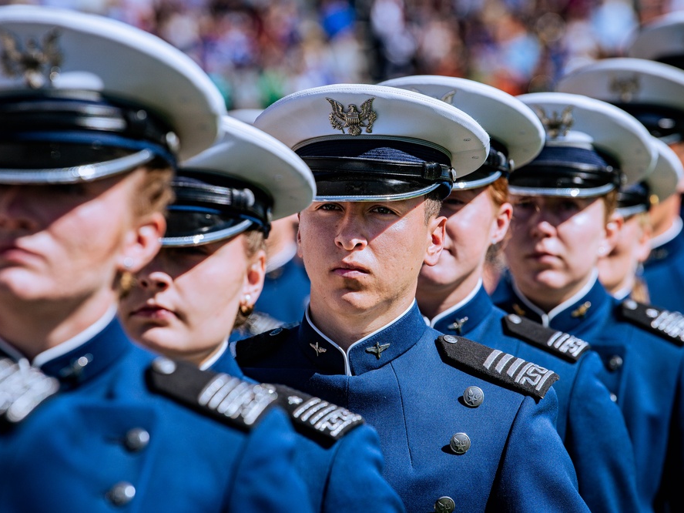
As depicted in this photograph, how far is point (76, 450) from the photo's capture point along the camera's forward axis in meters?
4.73

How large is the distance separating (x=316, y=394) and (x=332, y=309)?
353 millimetres

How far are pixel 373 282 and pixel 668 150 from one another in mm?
4299

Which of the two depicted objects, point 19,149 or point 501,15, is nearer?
point 19,149

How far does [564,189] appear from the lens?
9.27 m

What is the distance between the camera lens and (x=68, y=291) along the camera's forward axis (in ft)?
15.2

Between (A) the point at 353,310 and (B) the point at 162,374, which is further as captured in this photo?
(A) the point at 353,310

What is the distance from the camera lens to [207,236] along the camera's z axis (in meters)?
6.28

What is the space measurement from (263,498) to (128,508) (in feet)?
1.28

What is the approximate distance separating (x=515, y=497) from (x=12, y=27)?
284 cm

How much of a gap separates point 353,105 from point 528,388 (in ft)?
3.90

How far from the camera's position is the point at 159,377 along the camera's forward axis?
17.3ft

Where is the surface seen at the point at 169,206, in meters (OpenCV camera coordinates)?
(-0.52, -0.15, 6.19)

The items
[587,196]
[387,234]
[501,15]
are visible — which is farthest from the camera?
[501,15]

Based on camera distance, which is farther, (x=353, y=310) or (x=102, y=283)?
(x=353, y=310)

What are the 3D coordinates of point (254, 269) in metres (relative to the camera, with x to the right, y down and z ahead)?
(-0.29, 0.04, 6.80)

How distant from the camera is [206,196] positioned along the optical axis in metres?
6.32

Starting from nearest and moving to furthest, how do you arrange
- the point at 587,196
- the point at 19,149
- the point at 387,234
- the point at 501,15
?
1. the point at 19,149
2. the point at 387,234
3. the point at 587,196
4. the point at 501,15

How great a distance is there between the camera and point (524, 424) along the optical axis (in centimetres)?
698

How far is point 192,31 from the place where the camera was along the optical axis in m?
32.6

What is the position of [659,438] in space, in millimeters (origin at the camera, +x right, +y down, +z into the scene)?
(1456, 835, 9507)

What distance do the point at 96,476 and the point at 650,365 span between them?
5.47 metres

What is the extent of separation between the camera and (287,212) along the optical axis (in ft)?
22.4
